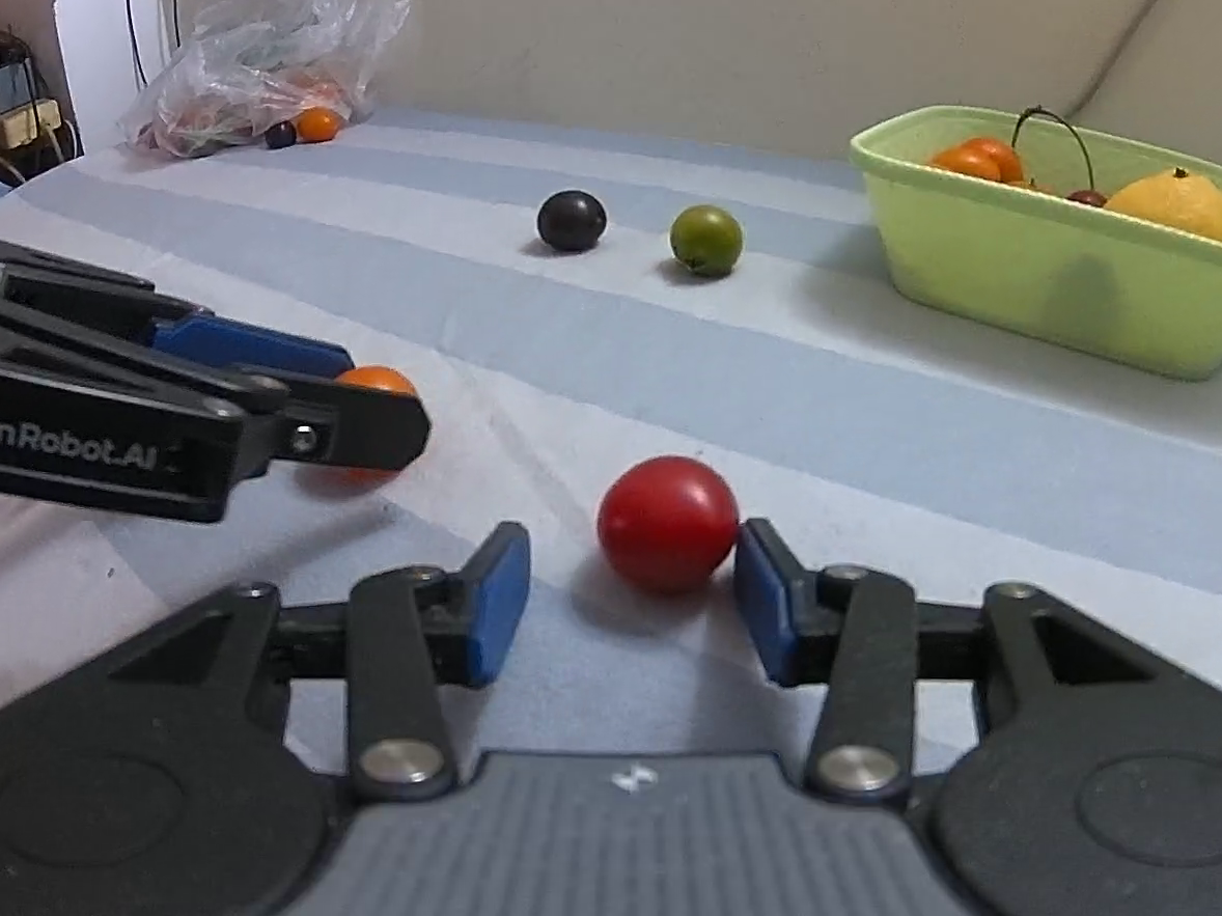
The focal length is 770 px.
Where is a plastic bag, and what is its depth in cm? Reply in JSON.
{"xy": [298, 30], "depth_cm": 52.2}
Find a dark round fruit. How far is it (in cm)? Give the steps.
Pixel: (570, 222)
Edge pixels: (537, 221), (606, 221)
Span in the image = 606 - 537 = 69 px
Actual span ≈ 2.8 cm
Depth = focal length · actual span / span in the image = 770 · 2.8 / 69 = 31.2 cm
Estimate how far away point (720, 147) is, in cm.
46.8
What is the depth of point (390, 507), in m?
0.184
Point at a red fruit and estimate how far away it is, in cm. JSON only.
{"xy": [667, 522], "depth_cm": 13.4}
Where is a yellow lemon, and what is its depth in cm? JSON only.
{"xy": [1179, 198], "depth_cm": 20.8}
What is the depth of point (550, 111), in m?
0.547
